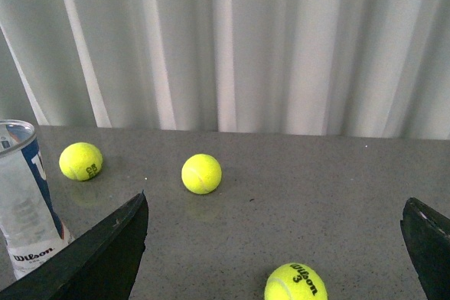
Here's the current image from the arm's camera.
- the tennis ball at (295, 288) axial distance ahead of gripper: 0.117 m.
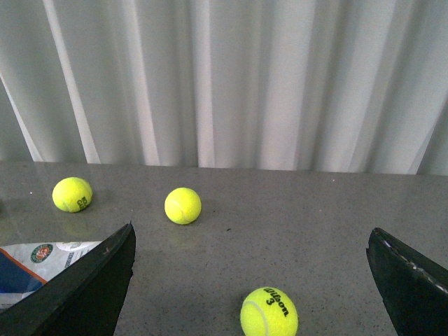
- the tennis ball at (268, 311) axial distance ahead of gripper: 0.117 m.
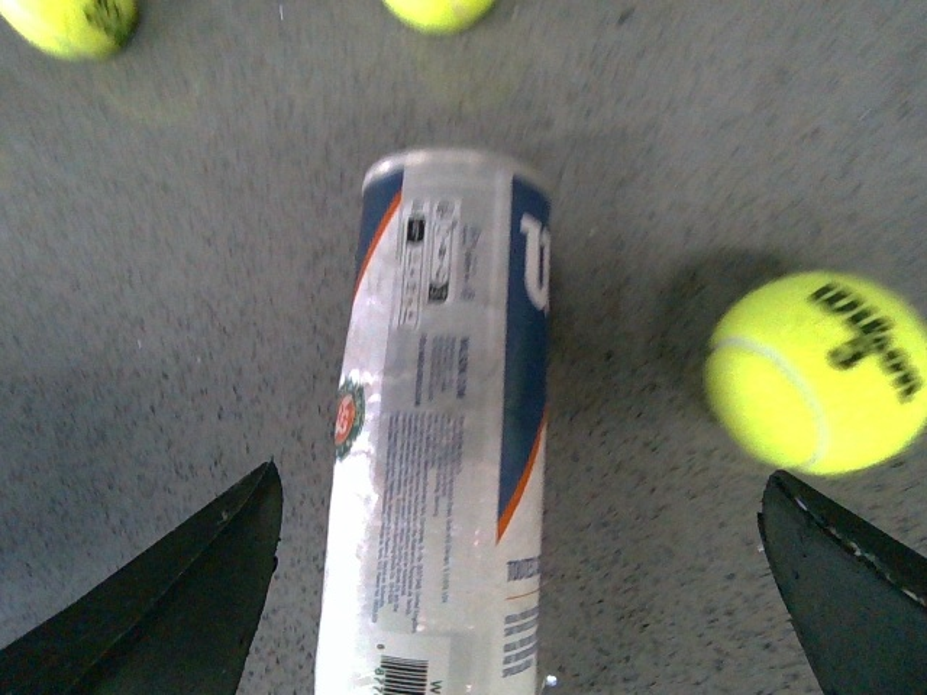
- the can at (432, 561) axial distance ahead of gripper: 0.046 m.
